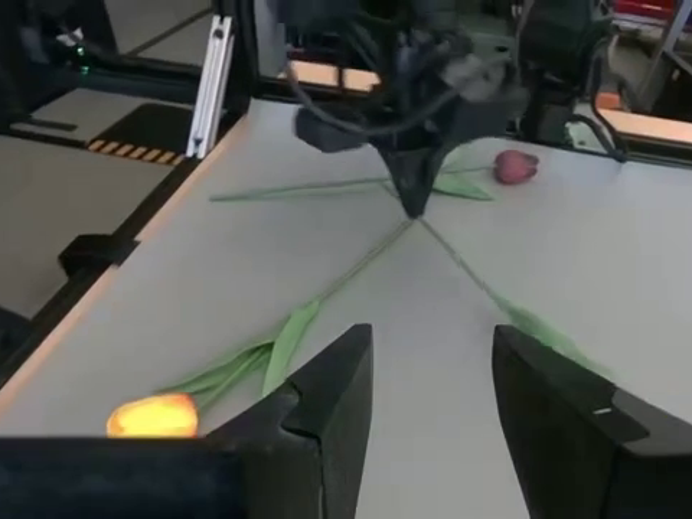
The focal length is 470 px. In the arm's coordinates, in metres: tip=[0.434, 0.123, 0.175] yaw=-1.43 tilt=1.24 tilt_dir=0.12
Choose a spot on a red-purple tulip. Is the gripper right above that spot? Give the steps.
Red-purple tulip: pixel (513, 167)
Spot straight below the gripper: below the image
Gap right in the image ~ 0.120 m
Gap up in the image ~ 0.359 m
Image right, in the arm's axes = (cos(yaw), sin(yaw)) = (cos(-1.43), sin(-1.43)) = (0.140, -0.990)
Image up, in the arm's axes = (-sin(yaw), cos(yaw)) = (0.990, 0.140)
Move = gap right * image right + gap up * image up = 0.120 * (0.140, -0.990) + 0.359 * (0.990, 0.140) = (0.372, -0.069) m
New position = tip + move = (0.434, 0.123) + (0.372, -0.069) = (0.806, 0.054) m
Length of the move = sqrt(0.372**2 + (-0.069)**2) = 0.378 m
Lined up (within 0.02 m)? 0.378 >= 0.02, so no
